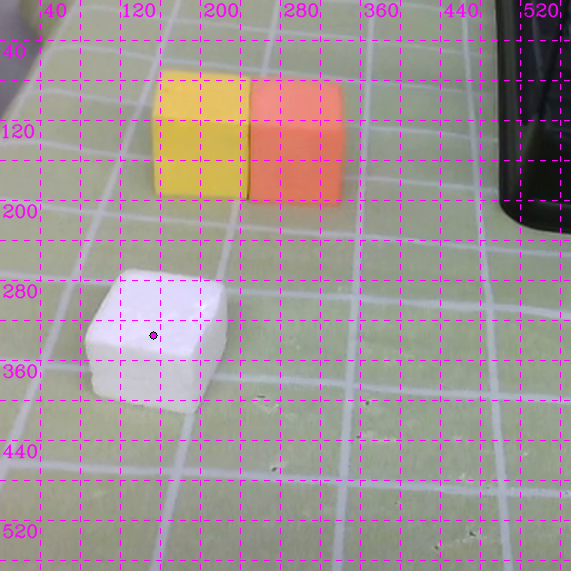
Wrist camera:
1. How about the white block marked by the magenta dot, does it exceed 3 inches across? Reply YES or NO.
NO
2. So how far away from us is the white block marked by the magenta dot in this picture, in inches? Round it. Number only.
13
